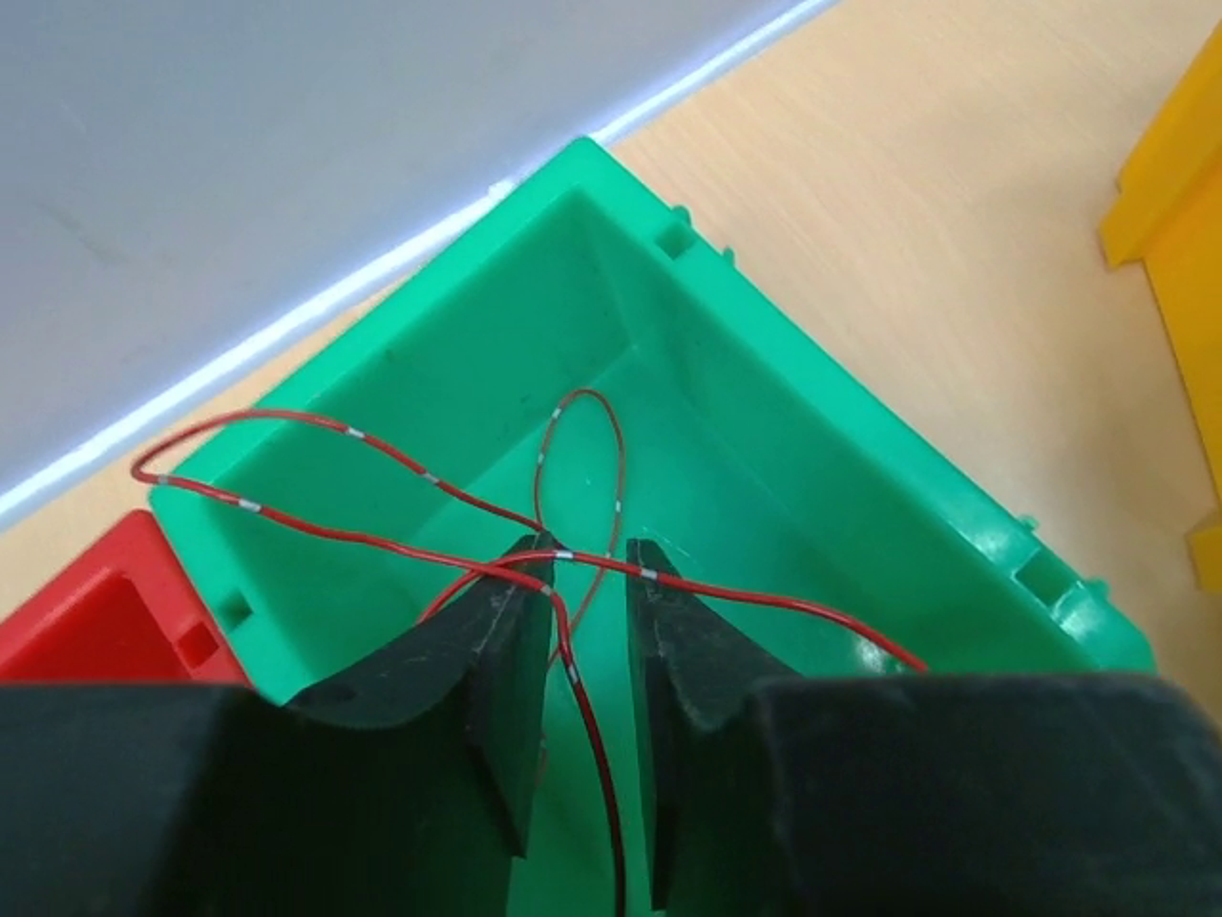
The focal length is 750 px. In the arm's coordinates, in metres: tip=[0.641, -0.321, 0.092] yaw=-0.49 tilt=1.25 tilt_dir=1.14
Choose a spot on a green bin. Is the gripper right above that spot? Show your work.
Green bin: at (821, 459)
Spot straight below the gripper: (632, 598)
Offset right in the picture: about 0.047 m
Offset up in the picture: about 0.016 m
Picture right, in the arm's axes = (cos(yaw), sin(yaw)) = (cos(-0.49), sin(-0.49)) = (0.882, -0.471)
Picture up, in the arm's axes = (-sin(yaw), cos(yaw)) = (0.471, 0.882)
Move = offset right * picture right + offset up * picture up = 0.047 * (0.882, -0.471) + 0.016 * (0.471, 0.882) = (0.049, -0.008) m
New position = tip + move = (0.641, -0.321) + (0.049, -0.008) = (0.690, -0.329) m
Distance to move = sqrt(0.049^2 + (-0.008)^2) = 0.050 m
Lined up (within 0.02 m)? 0.050 >= 0.02, so no
